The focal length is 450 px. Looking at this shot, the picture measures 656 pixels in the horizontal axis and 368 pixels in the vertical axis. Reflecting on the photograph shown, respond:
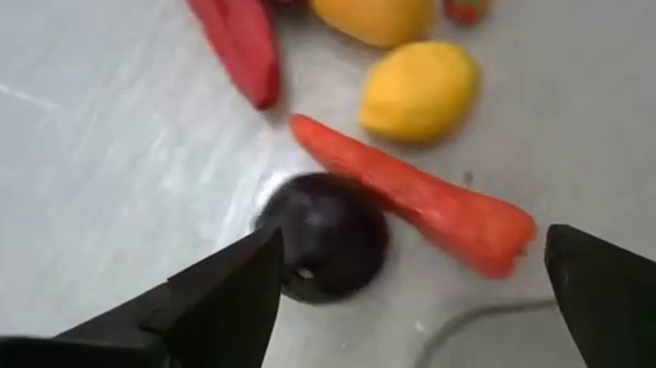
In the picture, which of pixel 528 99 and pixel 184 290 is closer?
pixel 184 290

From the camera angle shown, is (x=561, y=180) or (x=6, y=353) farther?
(x=561, y=180)

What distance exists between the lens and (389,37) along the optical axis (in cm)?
26.0

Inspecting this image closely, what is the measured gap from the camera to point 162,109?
287 millimetres

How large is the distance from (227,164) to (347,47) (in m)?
0.11

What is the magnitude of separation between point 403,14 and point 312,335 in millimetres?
192

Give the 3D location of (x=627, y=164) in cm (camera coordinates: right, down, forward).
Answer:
(19.1, -1.2, 26.3)

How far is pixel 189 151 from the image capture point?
0.924ft

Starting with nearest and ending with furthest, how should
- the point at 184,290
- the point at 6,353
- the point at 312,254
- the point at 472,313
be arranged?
1. the point at 6,353
2. the point at 184,290
3. the point at 312,254
4. the point at 472,313

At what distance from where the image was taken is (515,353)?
252mm

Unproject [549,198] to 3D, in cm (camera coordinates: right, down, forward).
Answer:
(13.8, 0.9, 26.4)

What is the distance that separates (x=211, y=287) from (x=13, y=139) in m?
0.28

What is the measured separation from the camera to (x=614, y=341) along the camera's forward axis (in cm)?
7.6

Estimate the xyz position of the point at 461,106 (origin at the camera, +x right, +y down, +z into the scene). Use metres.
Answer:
(0.074, -0.043, 0.238)

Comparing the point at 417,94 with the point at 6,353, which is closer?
the point at 6,353

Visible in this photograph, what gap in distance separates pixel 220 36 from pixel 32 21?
5.21 inches

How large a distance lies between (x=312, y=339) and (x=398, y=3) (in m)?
0.20

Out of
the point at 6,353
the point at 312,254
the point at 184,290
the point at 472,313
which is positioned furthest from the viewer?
the point at 472,313

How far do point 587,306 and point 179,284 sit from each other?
77 mm

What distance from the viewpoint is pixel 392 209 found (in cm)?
25.9

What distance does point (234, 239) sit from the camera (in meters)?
0.27

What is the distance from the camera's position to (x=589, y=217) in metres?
0.26

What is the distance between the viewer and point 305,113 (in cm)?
28.1
